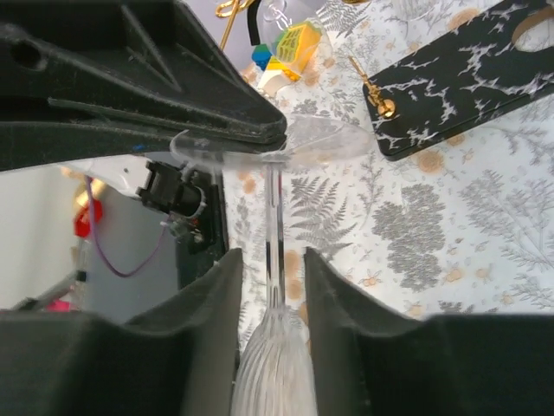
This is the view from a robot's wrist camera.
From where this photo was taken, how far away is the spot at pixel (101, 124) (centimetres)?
about 11.7 cm
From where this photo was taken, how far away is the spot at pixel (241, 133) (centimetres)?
about 11.3 cm
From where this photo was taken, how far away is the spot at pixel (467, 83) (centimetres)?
about 40.5 cm
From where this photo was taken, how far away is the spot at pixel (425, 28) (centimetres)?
about 48.9 cm
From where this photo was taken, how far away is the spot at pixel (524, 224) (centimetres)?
about 34.3 cm
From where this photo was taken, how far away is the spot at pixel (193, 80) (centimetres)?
about 12.3 cm
